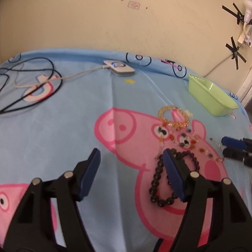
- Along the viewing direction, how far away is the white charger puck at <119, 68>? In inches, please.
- 11.4 in or so.
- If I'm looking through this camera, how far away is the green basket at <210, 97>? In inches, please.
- 9.8 in.
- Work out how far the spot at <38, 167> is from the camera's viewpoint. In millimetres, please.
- The camera is 102 mm from the spot at <38, 167>.
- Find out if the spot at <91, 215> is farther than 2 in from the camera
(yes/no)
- yes
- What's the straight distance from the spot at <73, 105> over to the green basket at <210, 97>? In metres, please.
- My estimate is 0.317 m.
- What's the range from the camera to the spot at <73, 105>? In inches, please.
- The spot at <73, 105> sits about 7.1 in away.
